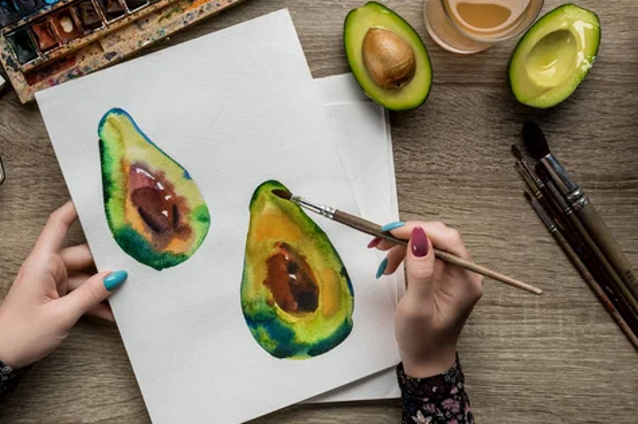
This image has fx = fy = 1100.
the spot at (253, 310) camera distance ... 83 centimetres.
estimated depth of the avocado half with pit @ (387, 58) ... 80 centimetres.
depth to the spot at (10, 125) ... 84 centimetres.
